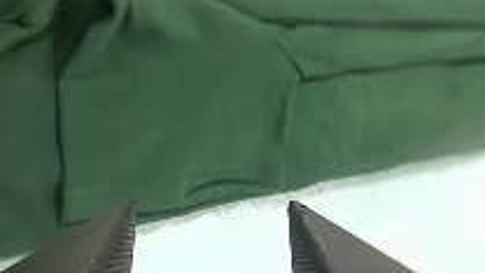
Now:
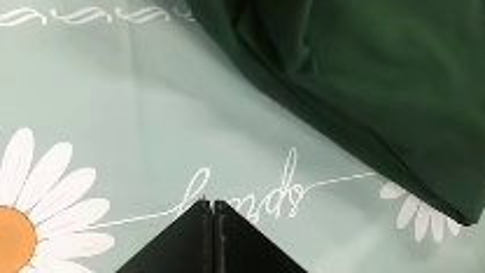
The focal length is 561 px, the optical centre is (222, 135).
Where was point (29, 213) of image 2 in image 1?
out of view
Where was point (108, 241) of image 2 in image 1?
out of view
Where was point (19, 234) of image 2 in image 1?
out of view
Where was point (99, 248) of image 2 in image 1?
out of view
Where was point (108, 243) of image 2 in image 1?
out of view
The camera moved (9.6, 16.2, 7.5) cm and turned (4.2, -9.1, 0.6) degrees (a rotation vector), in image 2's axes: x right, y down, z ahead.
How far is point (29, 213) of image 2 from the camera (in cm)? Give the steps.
In image 1: out of view, so can't triangulate
Estimated depth ≈ 29.4 cm
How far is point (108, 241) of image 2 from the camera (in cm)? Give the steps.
In image 1: out of view, so can't triangulate
Estimated depth ≈ 31.4 cm
